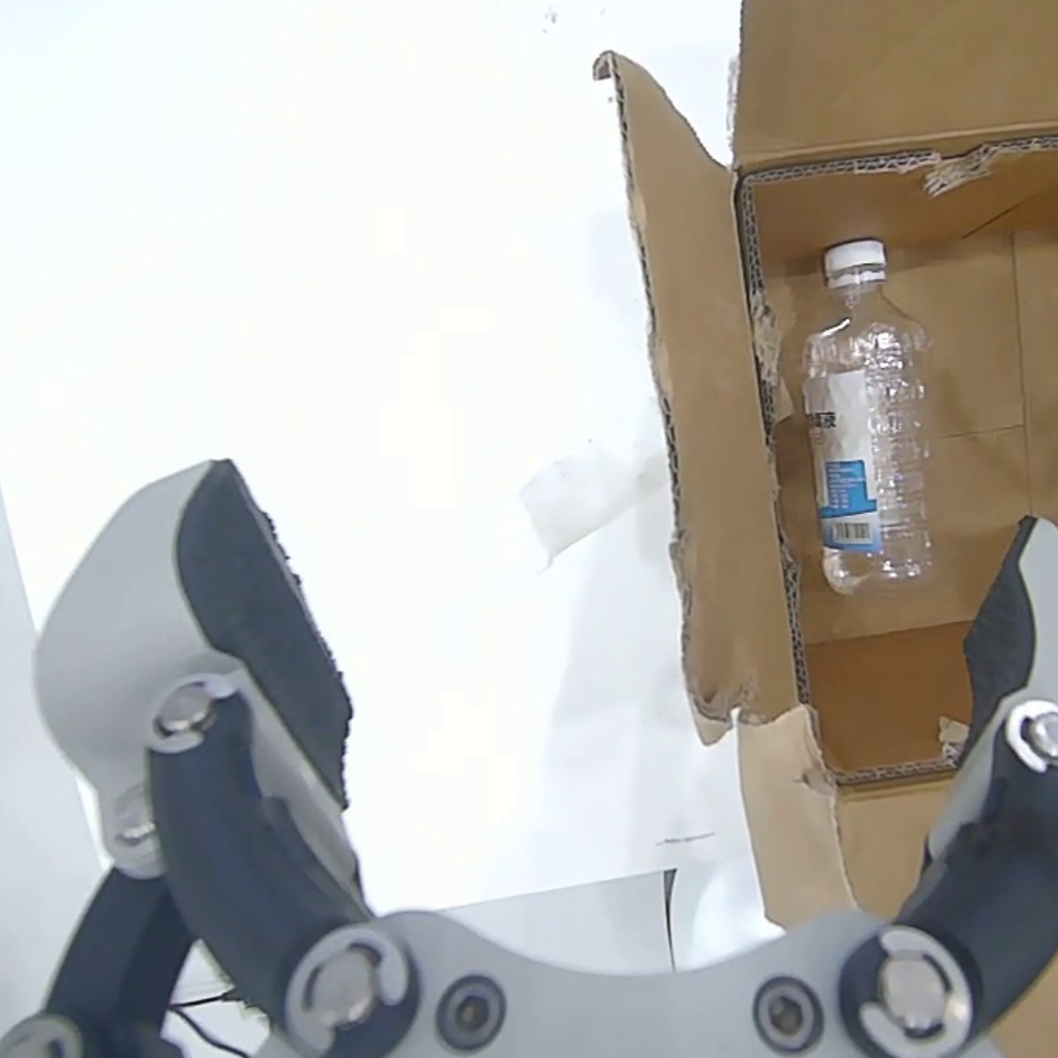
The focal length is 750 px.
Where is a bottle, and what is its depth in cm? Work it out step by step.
Pixel: (860, 363)
Opposite edges: (806, 418), (923, 416)
Size in the image = sqrt((923 - 806)^2 + (418 - 416)^2) = 117 px
Actual size ≈ 5.9 cm
Distance from the camera = focal length * actual size / size in the image = 750 * 5.9 / 117 = 37.8 cm
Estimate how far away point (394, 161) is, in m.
0.41
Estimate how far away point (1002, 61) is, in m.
0.24
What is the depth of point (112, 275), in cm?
41.6
